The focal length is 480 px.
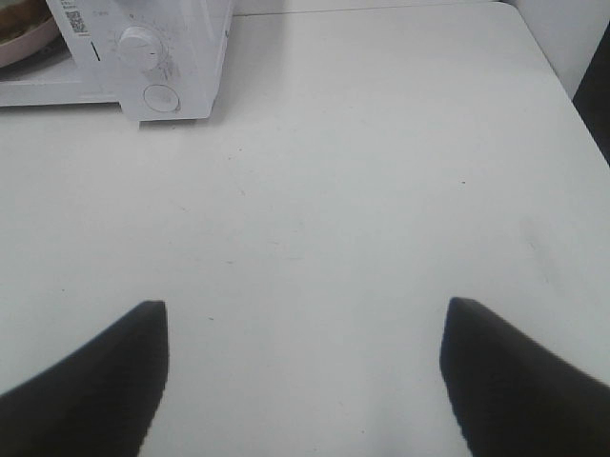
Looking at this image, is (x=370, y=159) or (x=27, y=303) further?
(x=370, y=159)

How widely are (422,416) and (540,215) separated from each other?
0.220 meters

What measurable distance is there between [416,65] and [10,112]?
19.41 inches

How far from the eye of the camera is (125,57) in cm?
44.4

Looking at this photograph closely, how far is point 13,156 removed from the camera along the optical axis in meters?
0.522

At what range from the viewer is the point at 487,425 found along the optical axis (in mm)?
98

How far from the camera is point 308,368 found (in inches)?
13.98

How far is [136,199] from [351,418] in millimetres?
289

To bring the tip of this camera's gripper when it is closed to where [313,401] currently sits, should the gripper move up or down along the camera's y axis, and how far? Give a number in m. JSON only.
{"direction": "down", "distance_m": 0.105}

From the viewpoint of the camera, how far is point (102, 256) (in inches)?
16.98

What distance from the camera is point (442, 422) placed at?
1.075 feet

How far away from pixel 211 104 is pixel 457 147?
0.878 ft

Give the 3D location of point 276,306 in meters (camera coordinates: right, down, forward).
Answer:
(-0.023, 0.079, 0.390)

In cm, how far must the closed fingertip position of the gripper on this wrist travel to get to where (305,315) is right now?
26.8

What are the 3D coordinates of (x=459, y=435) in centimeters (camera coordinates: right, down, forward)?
(10.4, 15.2, 32.2)

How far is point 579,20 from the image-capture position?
52.8 cm

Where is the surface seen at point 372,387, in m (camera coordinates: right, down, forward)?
(0.048, 0.128, 0.344)

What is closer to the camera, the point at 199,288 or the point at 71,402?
the point at 71,402

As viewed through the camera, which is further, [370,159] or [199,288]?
[370,159]

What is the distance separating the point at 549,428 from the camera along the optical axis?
7.5 cm

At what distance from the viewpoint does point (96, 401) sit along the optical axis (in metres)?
0.082

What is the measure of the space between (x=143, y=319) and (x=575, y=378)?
83mm

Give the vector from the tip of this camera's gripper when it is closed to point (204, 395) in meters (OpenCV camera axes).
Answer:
(-0.073, 0.104, 0.227)

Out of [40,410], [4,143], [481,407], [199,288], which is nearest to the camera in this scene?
[40,410]

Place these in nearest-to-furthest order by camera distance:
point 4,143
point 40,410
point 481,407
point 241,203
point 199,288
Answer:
point 40,410
point 481,407
point 199,288
point 241,203
point 4,143

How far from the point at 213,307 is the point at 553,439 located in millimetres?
341

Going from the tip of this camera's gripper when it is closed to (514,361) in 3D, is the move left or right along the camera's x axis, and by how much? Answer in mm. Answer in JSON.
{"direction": "right", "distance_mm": 38}
